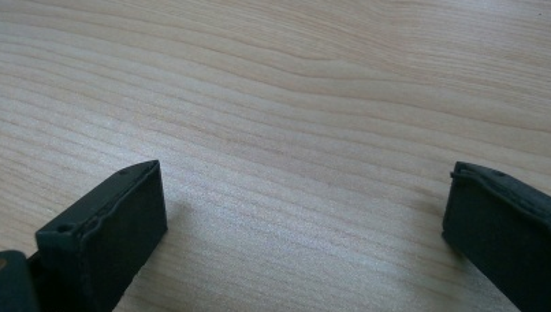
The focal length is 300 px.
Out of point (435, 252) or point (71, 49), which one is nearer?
point (435, 252)

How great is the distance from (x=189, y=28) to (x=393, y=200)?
116 millimetres

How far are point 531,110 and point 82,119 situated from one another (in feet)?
0.579

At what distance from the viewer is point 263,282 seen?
90mm

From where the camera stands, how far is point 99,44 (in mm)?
135

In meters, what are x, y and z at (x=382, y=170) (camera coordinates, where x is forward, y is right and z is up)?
(0.105, 0.038, -0.005)

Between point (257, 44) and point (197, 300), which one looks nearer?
point (197, 300)

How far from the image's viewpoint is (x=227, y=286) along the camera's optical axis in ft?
0.293

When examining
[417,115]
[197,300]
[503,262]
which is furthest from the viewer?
[417,115]

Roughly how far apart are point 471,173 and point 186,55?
0.115 m

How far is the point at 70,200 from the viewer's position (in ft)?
0.335

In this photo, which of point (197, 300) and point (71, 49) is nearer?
point (197, 300)

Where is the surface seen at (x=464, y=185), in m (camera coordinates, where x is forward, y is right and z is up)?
(0.069, 0.044, -0.007)

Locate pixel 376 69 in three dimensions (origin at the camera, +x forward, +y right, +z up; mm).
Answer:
(125, 43, 37)

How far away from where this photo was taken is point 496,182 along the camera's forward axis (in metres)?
0.063

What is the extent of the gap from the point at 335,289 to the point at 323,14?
119 mm

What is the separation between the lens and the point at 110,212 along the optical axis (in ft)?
0.203

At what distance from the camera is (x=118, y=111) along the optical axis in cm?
11.8

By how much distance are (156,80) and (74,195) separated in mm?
54

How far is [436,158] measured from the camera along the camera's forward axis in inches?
4.20

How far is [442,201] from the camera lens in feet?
0.327

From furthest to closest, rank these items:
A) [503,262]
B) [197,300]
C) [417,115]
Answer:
[417,115] > [197,300] > [503,262]

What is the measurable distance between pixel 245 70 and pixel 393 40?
6.8 centimetres
